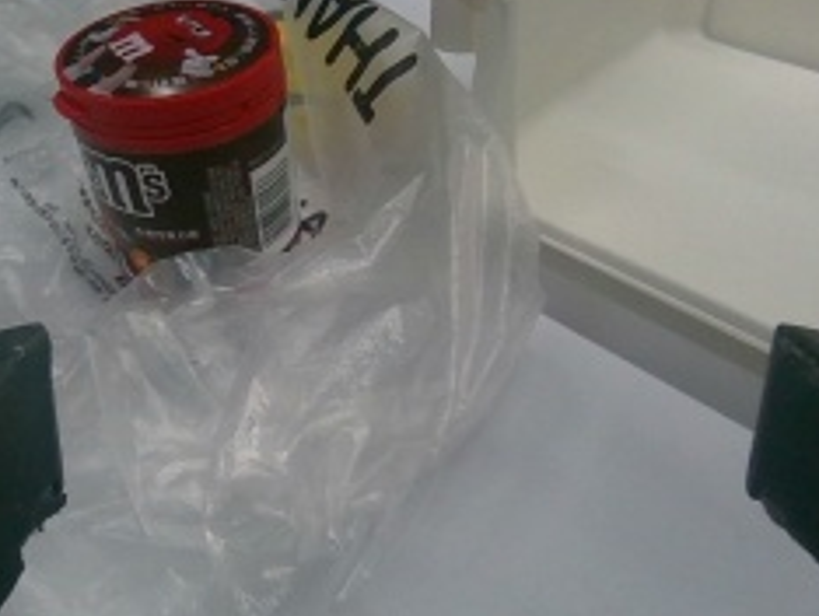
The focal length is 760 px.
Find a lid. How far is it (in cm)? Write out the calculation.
Position in the image: (173, 68)
Opposite edges: (57, 75), (281, 75)
Size in the image = 281 - 57 = 224 px
Real size ≈ 6.1 cm
Depth = focal length × real size / size in the image = 760 × 6.1 / 224 = 20.7 cm
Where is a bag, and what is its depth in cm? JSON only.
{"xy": [281, 376], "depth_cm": 18.0}
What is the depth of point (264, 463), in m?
0.166
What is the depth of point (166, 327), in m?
0.192
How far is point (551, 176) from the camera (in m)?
0.282
